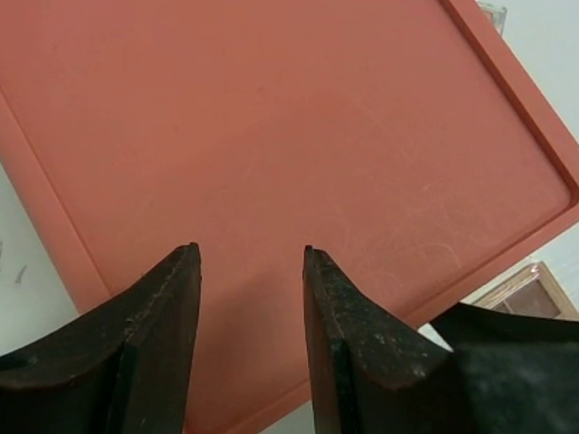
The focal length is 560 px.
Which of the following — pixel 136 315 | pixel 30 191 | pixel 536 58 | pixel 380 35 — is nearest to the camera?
pixel 136 315

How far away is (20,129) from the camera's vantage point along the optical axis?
189 mm

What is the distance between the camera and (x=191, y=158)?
19.5 centimetres

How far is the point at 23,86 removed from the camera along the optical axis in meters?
0.194

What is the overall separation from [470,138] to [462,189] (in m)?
0.020

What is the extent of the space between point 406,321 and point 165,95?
0.115 meters

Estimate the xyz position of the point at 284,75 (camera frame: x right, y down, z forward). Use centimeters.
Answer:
(-0.2, -5.2, 20.3)

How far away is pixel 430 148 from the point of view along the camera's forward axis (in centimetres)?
20.5

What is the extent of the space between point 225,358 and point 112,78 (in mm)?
106

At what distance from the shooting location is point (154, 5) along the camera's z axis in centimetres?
20.4

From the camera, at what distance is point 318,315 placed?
4.30 inches

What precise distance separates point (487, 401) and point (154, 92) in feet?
0.599

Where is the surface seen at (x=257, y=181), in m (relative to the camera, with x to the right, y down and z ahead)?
(-0.011, -0.013, 0.196)

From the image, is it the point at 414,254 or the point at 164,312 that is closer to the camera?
the point at 164,312

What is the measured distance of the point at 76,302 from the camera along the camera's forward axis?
179mm

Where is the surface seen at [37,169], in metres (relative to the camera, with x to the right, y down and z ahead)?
(-0.085, -0.016, 0.187)

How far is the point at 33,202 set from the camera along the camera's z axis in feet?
0.603

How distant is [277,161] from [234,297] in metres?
0.049

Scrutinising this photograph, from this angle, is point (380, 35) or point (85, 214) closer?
point (85, 214)

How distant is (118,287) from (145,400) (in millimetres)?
96

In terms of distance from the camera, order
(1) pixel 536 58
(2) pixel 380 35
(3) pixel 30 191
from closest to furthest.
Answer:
(3) pixel 30 191 < (2) pixel 380 35 < (1) pixel 536 58

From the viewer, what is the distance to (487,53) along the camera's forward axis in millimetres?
211

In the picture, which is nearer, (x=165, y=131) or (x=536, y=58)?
(x=165, y=131)
